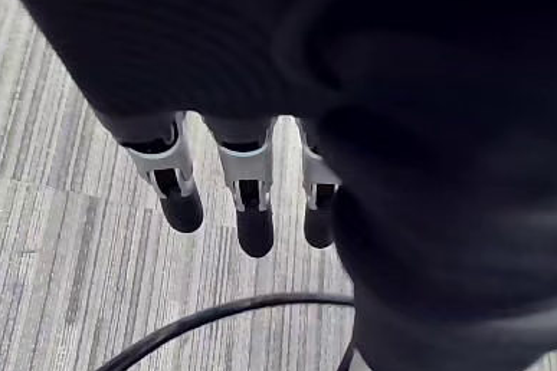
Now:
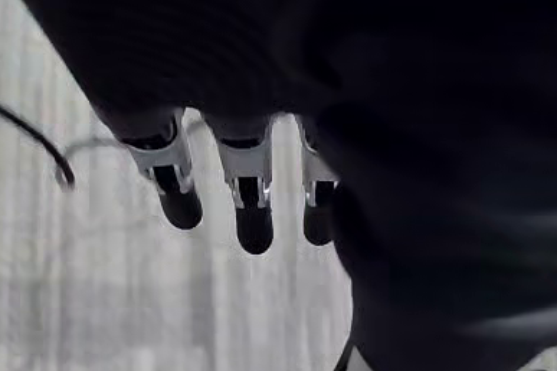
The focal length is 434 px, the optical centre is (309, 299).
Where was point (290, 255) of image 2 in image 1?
out of view
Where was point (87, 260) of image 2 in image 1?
out of view
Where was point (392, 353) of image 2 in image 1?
on the gripper
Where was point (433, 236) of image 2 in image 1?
on the gripper
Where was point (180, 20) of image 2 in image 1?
on the gripper
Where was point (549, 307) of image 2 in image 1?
on the gripper
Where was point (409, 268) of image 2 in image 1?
on the gripper
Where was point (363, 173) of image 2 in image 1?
on the gripper
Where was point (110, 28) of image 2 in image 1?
on the gripper
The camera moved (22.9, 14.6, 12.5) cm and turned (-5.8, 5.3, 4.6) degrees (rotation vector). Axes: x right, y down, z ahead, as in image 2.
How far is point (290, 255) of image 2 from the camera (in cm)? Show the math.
In image 1: out of view, so can't triangulate
Estimated depth ~ 68.7 cm
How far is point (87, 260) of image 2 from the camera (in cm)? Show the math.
In image 1: out of view, so can't triangulate
Estimated depth ~ 56.2 cm
